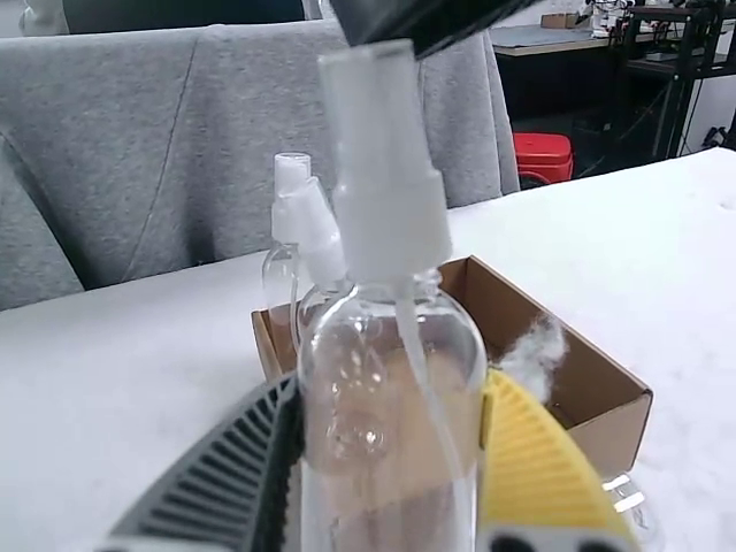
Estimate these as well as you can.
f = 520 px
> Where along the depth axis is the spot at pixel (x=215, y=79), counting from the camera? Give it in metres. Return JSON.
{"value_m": 0.396}
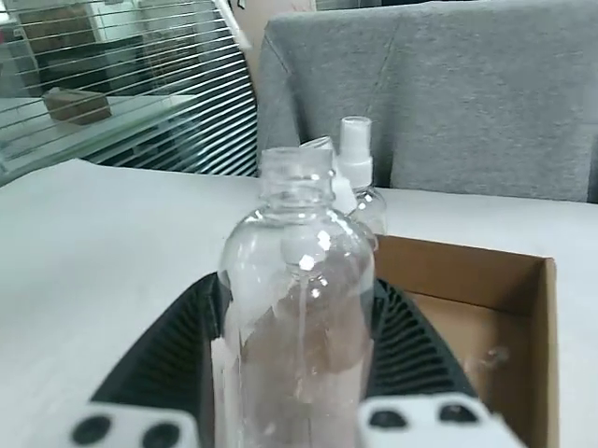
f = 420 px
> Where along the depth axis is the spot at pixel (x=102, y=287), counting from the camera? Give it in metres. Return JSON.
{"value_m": 0.386}
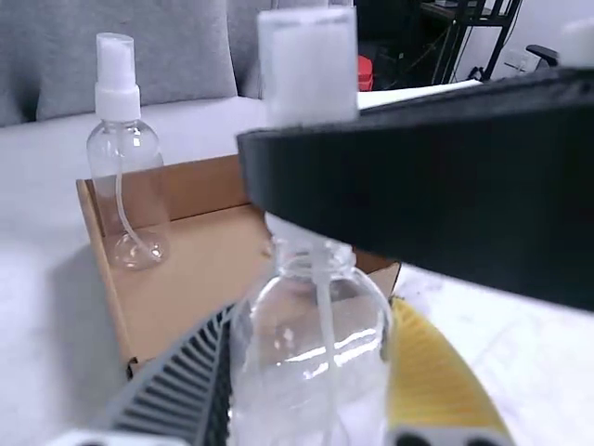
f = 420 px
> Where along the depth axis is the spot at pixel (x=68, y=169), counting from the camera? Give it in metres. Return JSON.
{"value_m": 0.369}
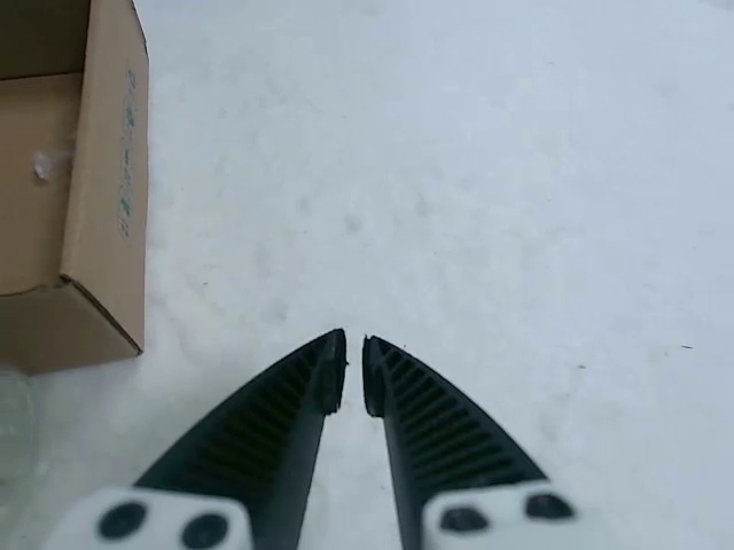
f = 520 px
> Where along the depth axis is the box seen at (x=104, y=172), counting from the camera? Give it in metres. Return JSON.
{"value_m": 0.161}
